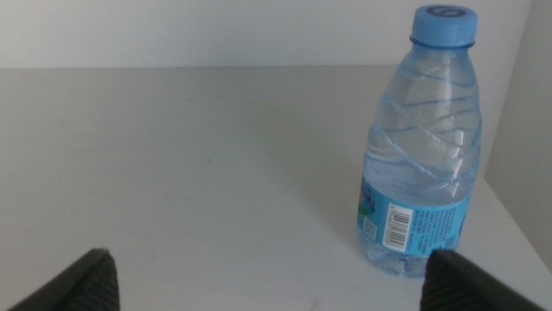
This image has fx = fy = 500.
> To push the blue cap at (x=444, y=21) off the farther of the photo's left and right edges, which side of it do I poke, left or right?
Right.
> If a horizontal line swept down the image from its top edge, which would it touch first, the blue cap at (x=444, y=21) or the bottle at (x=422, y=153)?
The blue cap.
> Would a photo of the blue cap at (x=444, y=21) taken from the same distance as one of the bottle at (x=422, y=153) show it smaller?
Yes.
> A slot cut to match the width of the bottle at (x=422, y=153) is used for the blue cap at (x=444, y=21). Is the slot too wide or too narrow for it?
Too wide.
